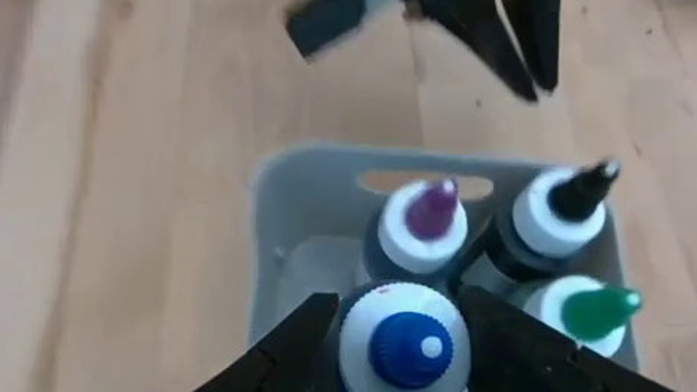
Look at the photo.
### From the grey bin at (306,189), how far is the point at (538,113)?
17.0 cm

### From the point at (324,331), how far is the point at (207,86)?
23.9 cm

### From the point at (491,30), how far is the point at (572,6)?
16.7 cm

### From the point at (552,192), how far is the point at (309,175)?
9.1 cm

